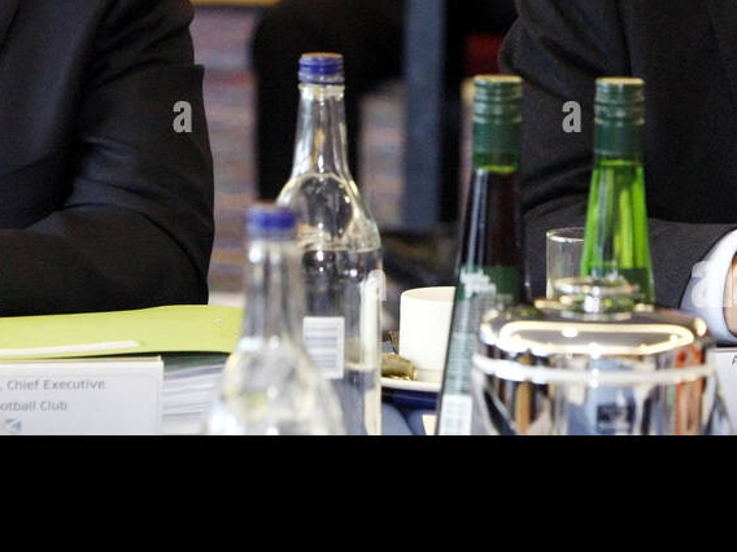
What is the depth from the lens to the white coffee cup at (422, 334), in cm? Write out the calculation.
Edges: (428, 287), (418, 380)
True span across the view ~ 5.8 cm
Span in pixels = sqrt((428 - 418)**2 + (380 - 287)**2) = 94 px
Focal length ~ 5380 px
Distance = focal length * true span / span in pixels = 5380 * 5.8 / 94 = 332.0 cm
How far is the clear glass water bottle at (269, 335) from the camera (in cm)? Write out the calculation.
Edges: (275, 204), (274, 435)
True span across the view ~ 13.0 cm
Span in pixels = sqrt((275 - 274)**2 + (435 - 204)**2) = 231 px
Distance = focal length * true span / span in pixels = 5380 * 13.0 / 231 = 302.8 cm
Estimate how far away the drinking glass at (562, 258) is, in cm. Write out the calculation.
Edges: (554, 229), (553, 296)
True span across the view ~ 4.1 cm
Span in pixels = sqrt((554 - 553)**2 + (296 - 229)**2) = 67 px
Distance = focal length * true span / span in pixels = 5380 * 4.1 / 67 = 329.2 cm
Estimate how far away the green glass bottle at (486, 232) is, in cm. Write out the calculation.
Edges: (511, 75), (473, 432)
True span across the view ~ 21.1 cm
Span in pixels = sqrt((511 - 473)**2 + (432 - 75)**2) = 359 px
Distance = focal length * true span / span in pixels = 5380 * 21.1 / 359 = 316.2 cm
